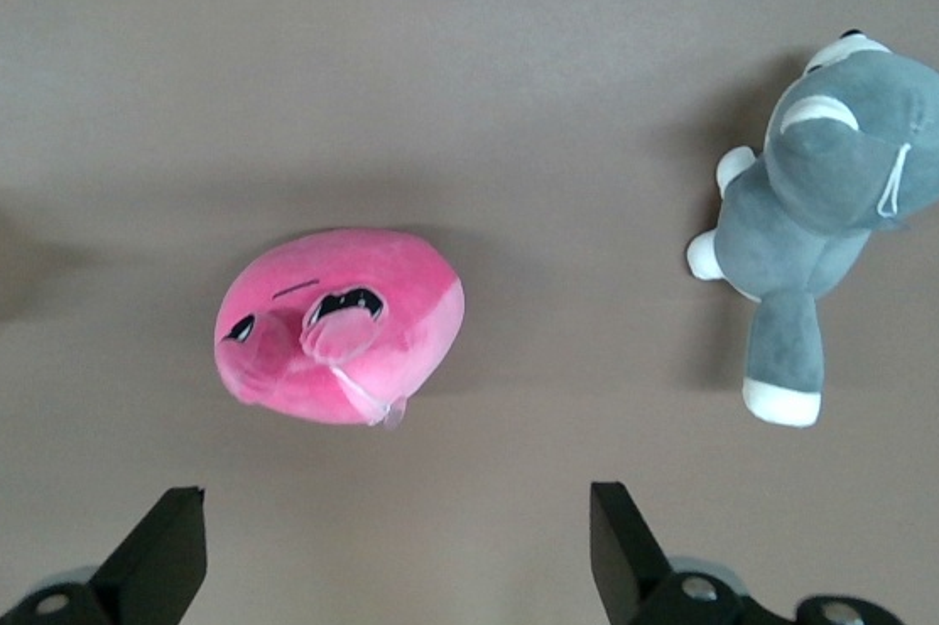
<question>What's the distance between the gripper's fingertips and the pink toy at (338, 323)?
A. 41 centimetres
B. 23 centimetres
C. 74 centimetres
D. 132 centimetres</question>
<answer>B</answer>
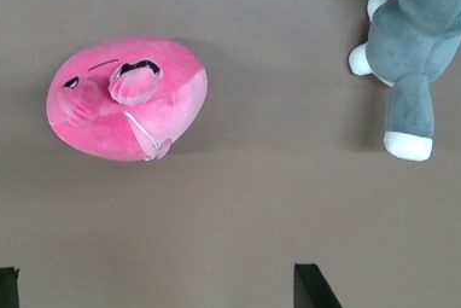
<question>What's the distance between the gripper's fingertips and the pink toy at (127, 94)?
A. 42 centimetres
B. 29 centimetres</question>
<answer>B</answer>
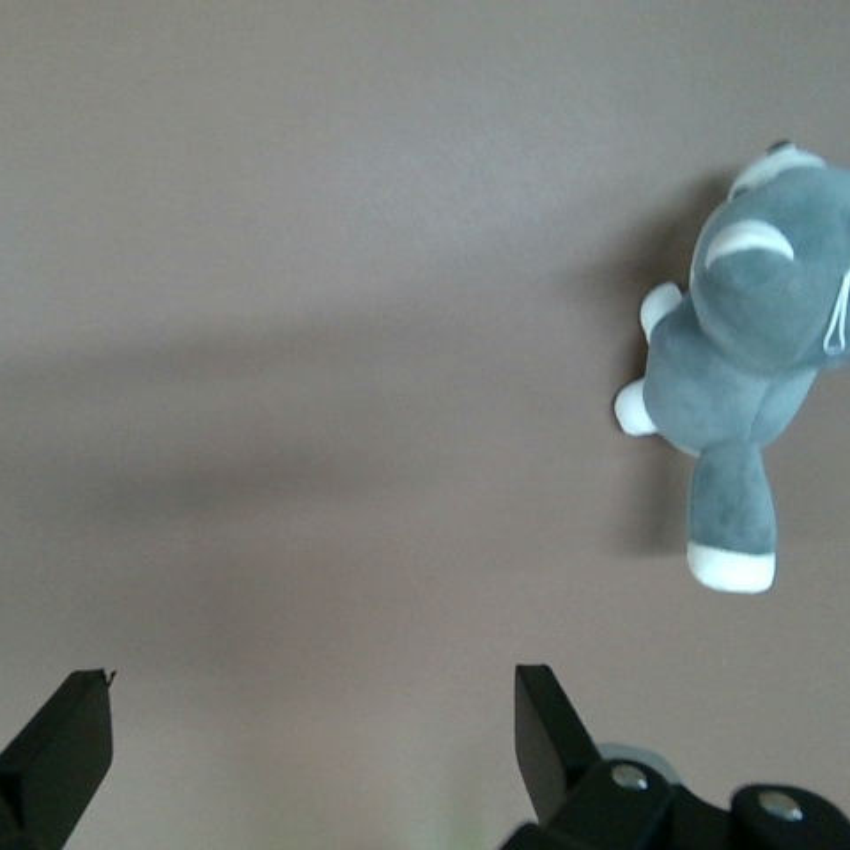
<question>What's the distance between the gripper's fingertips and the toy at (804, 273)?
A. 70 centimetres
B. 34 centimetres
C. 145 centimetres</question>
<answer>B</answer>
